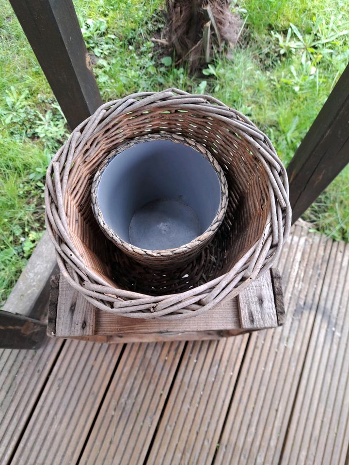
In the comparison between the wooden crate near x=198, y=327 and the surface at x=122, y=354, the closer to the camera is the wooden crate near x=198, y=327.
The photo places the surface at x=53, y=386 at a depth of 35.5 inches.
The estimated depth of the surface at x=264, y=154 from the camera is 26.0 inches.
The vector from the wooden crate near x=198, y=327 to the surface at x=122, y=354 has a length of 11.1 inches.
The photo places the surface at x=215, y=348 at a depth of 37.0 inches.
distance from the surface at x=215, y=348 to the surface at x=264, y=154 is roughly 17.8 inches
